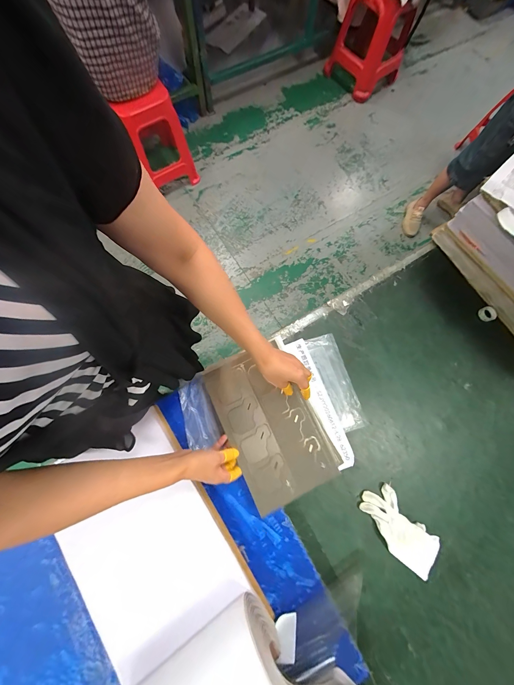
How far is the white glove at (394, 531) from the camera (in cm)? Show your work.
Edges: (363, 491), (433, 565)
Physical size ≈ 20.6 cm
Size in the image = √((433 - 363)² + (565 - 491)²) = 102 px
Focal length ≈ 260 px
Depth = focal length × physical size / size in the image = 260 × 20.6 / 102 = 52.5 cm
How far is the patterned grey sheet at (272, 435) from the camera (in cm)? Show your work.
Edges: (234, 355), (303, 494)
Physical size ≈ 32.2 cm
Size in the image = √((303 - 234)² + (494 - 355)²) = 155 px
Depth = focal length × physical size / size in the image = 260 × 32.2 / 155 = 54.0 cm
